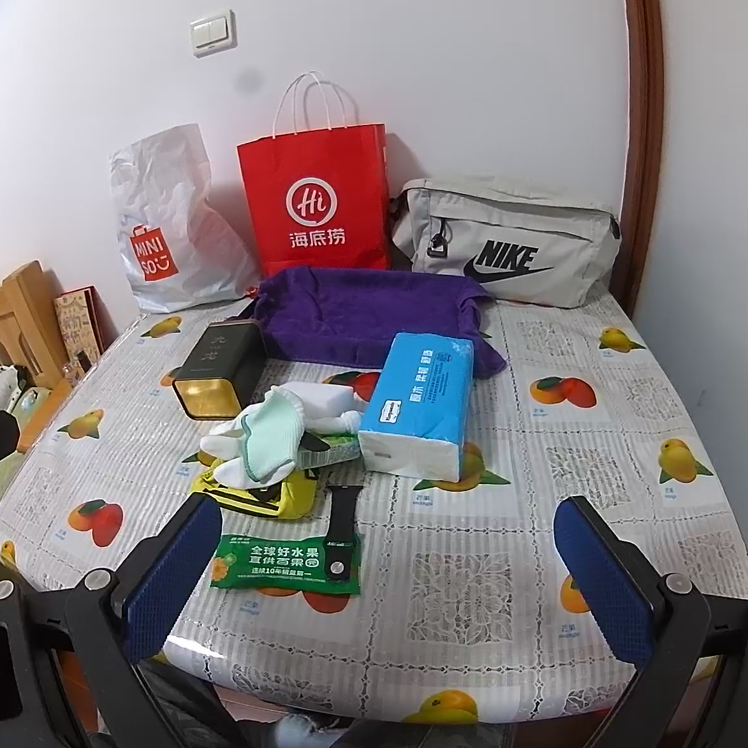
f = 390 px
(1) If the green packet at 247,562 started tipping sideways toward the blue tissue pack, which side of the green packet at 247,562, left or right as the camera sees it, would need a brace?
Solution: right
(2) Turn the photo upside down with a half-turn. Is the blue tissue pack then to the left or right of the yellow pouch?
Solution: left
